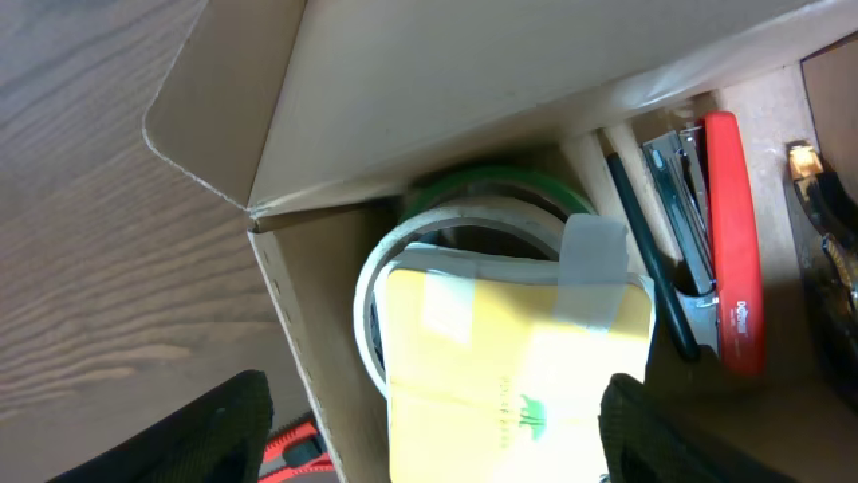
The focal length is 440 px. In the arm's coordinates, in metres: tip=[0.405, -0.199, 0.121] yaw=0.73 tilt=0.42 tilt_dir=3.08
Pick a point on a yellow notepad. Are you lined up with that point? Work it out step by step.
Yellow notepad: pixel (499, 370)
Going straight down, the gripper lands at: (459, 349)
Gap right in the image ≈ 0.012 m
Gap up in the image ≈ -0.004 m
Image right, in the arm's axes = (cos(yaw), sin(yaw)) = (cos(0.73), sin(0.73)) = (0.745, 0.667)
Image up, in the arm's axes = (-sin(yaw), cos(yaw)) = (-0.667, 0.745)
Move = gap right * image right + gap up * image up = 0.012 * (0.745, 0.667) + (-0.004) * (-0.667, 0.745) = (0.012, 0.005) m
New position = tip + move = (0.405, -0.199) + (0.012, 0.005) = (0.417, -0.194) m
Distance to move = sqrt(0.012^2 + 0.005^2) = 0.013 m
Lined up (within 0.02 m)? 0.013 < 0.02, so yes
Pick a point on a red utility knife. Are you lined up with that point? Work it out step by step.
Red utility knife: pixel (731, 227)
Going straight down, the gripper lands at: (459, 349)
Gap right in the image ≈ 0.084 m
Gap up in the image ≈ 0.029 m
Image right, in the arm's axes = (cos(yaw), sin(yaw)) = (cos(0.73), sin(0.73)) = (0.745, 0.667)
Image up, in the arm's axes = (-sin(yaw), cos(yaw)) = (-0.667, 0.745)
Move = gap right * image right + gap up * image up = 0.084 * (0.745, 0.667) + 0.029 * (-0.667, 0.745) = (0.043, 0.078) m
New position = tip + move = (0.405, -0.199) + (0.043, 0.078) = (0.448, -0.121) m
Distance to move = sqrt(0.043^2 + 0.078^2) = 0.089 m
Lined up (within 0.02 m)? 0.089 >= 0.02, so no
